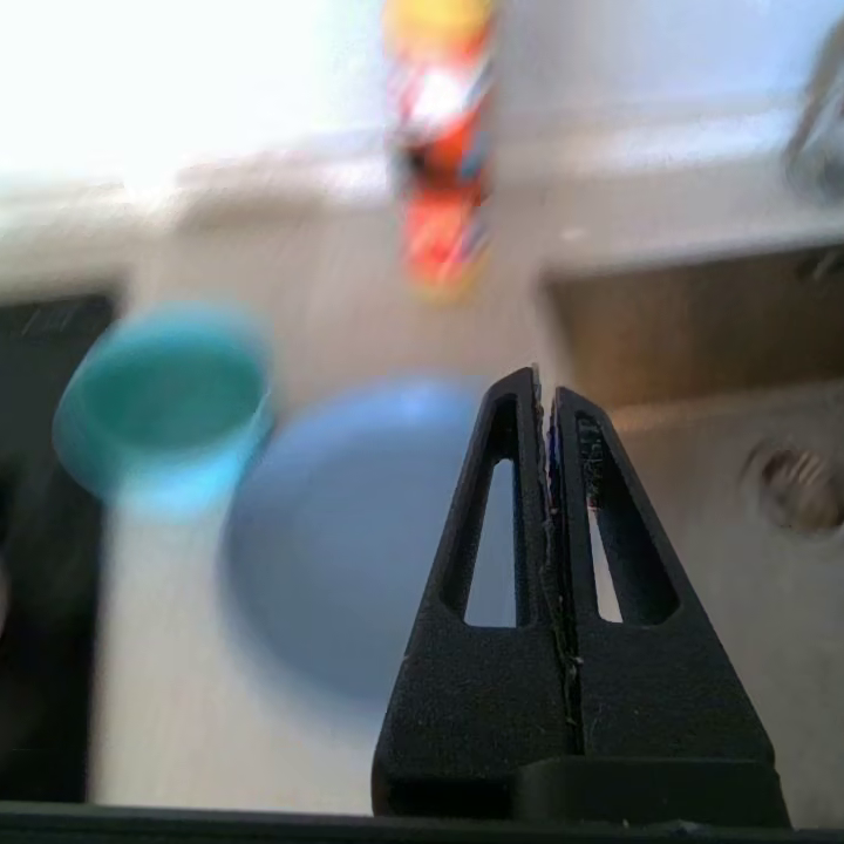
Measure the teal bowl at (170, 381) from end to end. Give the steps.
Real size ≈ 13.0 cm
Edge pixels: (144, 510), (186, 308)
Size in pixels = √((186 − 144)² + (510 − 308)²) = 206 px
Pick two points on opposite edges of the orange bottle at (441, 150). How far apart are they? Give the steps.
Real size ≈ 5.4 cm
Edge pixels: (399, 150), (488, 150)
Size in pixels = 488 − 399 = 89 px
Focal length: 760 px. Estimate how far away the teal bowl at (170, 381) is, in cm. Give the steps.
Depth = focal length × real size / size in pixels = 760 × 13.0 / 206 = 48.0 cm
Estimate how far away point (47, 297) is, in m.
0.563
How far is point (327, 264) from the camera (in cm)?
58.1
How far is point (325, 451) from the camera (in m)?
0.476
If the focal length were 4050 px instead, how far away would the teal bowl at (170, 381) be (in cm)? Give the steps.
Depth = focal length × real size / size in pixels = 4050 × 13.0 / 206 = 255.6 cm
